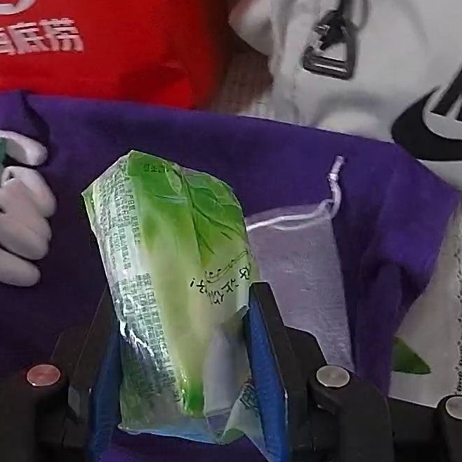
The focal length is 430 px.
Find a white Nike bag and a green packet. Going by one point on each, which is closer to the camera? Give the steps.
White Nike bag: at (450, 22), depth ≈ 18.1 cm
Green packet: at (169, 227), depth ≈ 10.7 cm
Comparison: 10.7 < 18.1
Answer: green packet
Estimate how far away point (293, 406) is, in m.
0.068
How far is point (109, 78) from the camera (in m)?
0.291
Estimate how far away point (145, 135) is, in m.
0.297
